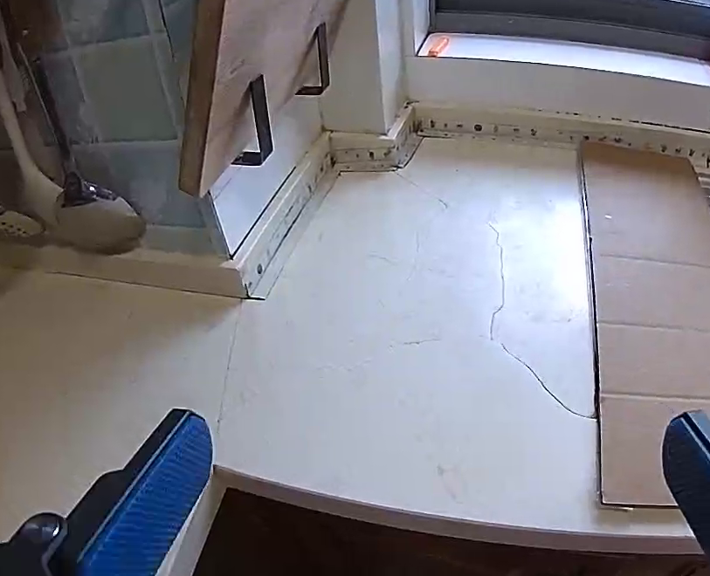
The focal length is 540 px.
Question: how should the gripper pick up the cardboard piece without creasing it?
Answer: Pinch an edge gently, lift slowly

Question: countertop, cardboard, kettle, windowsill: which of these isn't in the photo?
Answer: Kettle

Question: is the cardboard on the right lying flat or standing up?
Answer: It's lying flat on the counter.

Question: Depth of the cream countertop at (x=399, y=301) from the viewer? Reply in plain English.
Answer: I'd estimate 51.4cm.

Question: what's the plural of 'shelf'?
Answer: Shelves

